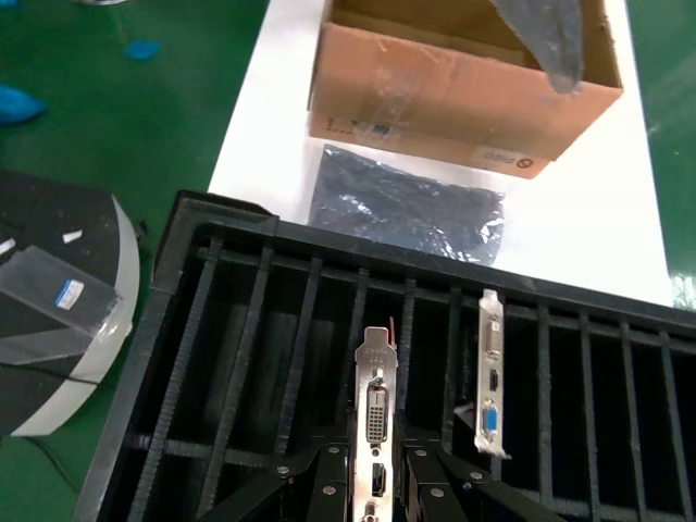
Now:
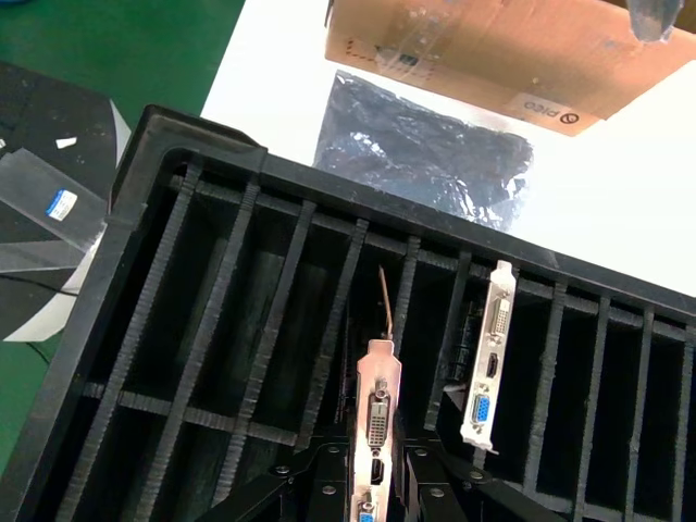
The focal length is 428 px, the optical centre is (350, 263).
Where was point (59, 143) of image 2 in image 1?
[65, 237]
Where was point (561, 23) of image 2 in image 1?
[502, 88]
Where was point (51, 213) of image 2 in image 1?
[59, 303]
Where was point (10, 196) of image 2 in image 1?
[19, 291]
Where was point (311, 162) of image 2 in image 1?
[307, 221]
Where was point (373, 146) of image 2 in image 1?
[360, 205]
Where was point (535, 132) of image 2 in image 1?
[498, 178]
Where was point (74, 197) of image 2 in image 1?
[81, 285]
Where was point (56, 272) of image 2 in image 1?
[64, 359]
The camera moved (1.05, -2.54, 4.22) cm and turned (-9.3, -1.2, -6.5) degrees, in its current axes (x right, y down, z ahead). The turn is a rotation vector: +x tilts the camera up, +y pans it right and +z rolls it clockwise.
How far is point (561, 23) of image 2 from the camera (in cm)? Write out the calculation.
Match in image 1: (502, 88)
Lens distortion: small
Without the rotation = (502, 88) rotated by (9.3, 1.2, 6.5) degrees = (550, 20)
Shift in x = 550 - 561 = -11 px
Pixels from centre = 550 - 350 = 200 px
Depth = (focal length * move right - pixels from centre * move ahead) / shift = (428 * 1.05 - 200 * 4.22) / (-11) = (449.4 - 844) / (-11) = -394.6 / (-11) = 35.9 cm
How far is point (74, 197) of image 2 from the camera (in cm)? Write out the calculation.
Match in image 1: (81, 285)
Lens distortion: small
Without the rotation = (81, 285) rotated by (9.3, 1.2, 6.5) degrees = (94, 185)
Shift in x = 94 - 74 = 20 px
Pixels from centre = 94 - 350 = -256 px
Depth = (focal length * move right - pixels from centre * move ahead) / shift = (428 * 1.05 - (-256) * 4.22) / 20 = (449.4 - (-1080.32)) / 20 = 1529.72 / 20 = 76.5 cm
